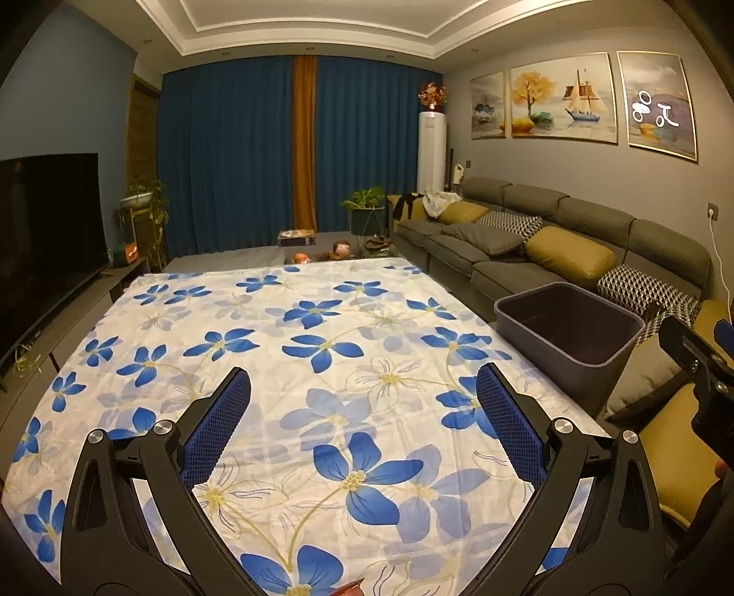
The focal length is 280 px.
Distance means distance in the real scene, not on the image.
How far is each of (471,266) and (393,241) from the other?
132.4cm

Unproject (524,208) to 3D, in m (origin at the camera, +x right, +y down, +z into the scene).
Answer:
(1.360, -0.705, 2.000)

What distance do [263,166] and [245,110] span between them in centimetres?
74.4

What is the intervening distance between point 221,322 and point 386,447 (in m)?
0.349

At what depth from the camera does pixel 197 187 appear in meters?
2.691

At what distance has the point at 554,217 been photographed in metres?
1.701

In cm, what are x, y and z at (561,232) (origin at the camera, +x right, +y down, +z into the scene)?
(135.6, -40.9, 152.7)

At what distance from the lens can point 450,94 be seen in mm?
2868

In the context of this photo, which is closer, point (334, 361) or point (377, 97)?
point (334, 361)

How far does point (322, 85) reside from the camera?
263.2cm

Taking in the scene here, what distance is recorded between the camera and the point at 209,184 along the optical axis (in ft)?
8.951

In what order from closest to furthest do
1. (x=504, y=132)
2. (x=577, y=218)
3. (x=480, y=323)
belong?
(x=480, y=323)
(x=577, y=218)
(x=504, y=132)

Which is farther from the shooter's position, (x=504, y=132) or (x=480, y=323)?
(x=504, y=132)

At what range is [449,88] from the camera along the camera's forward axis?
2.840 m

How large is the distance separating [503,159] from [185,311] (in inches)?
115.40

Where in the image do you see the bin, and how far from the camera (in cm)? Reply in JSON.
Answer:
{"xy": [569, 329], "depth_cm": 46.4}

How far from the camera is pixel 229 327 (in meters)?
0.428

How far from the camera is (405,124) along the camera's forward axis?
308.1 cm

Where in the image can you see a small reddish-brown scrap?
(351,587)
